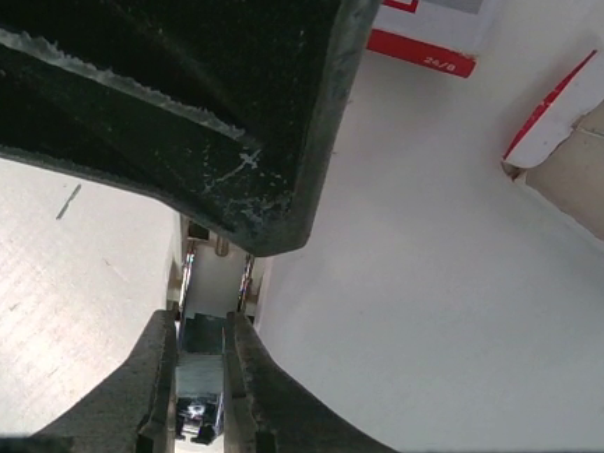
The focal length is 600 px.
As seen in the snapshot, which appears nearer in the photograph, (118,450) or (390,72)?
(118,450)

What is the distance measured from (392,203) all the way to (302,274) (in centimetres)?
3.2

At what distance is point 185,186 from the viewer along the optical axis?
97 mm

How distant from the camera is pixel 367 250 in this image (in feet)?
0.578

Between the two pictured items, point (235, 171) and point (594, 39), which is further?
point (594, 39)

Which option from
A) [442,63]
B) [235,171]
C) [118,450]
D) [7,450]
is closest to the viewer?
[7,450]

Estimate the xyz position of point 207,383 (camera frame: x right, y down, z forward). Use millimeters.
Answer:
(-24, 40, 151)

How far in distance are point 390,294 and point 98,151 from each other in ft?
0.358

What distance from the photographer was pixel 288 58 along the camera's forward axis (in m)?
0.073

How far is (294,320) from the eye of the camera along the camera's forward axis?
0.576 ft

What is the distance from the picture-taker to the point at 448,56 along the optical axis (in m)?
0.163

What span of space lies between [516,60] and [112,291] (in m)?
0.131

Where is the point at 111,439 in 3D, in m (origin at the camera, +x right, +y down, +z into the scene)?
(-0.024, 0.027, 0.071)

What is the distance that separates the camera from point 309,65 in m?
0.072

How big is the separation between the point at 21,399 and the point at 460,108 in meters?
0.155

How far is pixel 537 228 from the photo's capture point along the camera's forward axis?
7.04 inches

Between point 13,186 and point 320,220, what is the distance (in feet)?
0.301

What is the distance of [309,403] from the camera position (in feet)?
0.298

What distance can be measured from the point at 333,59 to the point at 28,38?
3.2cm

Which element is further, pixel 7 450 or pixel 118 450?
pixel 118 450

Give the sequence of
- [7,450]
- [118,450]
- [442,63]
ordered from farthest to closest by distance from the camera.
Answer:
[442,63], [118,450], [7,450]

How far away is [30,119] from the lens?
3.13 inches

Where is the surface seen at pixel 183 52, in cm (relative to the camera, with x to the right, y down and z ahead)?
(-1.5, -2.1, 7.3)
